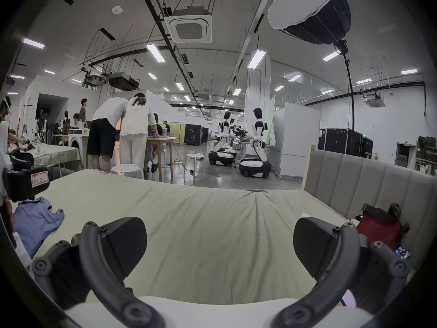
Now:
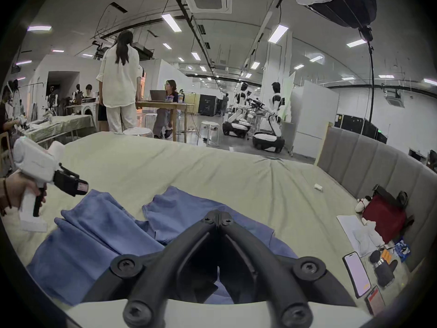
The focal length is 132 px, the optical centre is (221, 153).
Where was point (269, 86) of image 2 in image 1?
[251, 112]
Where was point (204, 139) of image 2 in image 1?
[191, 171]
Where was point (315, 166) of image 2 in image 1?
[302, 191]
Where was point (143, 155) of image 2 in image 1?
[128, 199]
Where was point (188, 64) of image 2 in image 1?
[173, 94]
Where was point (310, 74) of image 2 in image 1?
[290, 93]
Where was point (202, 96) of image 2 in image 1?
[187, 126]
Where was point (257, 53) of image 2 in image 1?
[238, 79]
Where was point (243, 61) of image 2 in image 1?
[225, 89]
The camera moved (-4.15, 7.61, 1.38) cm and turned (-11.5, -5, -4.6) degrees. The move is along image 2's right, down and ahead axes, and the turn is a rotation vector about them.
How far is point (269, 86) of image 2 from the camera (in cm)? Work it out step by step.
Same point in image 1: (251, 112)
Lens distortion: too large to triangulate
Estimated depth ≈ 499.5 cm
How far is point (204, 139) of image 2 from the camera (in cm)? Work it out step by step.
Same point in image 1: (191, 171)
Lens distortion: small
Without the rotation = (191, 171) rotated by (11.5, 5, 4.6) degrees = (203, 142)
Disparity in y = 142 − 139 = 3 px, too small to triangulate
Estimated depth ≈ 280.1 cm
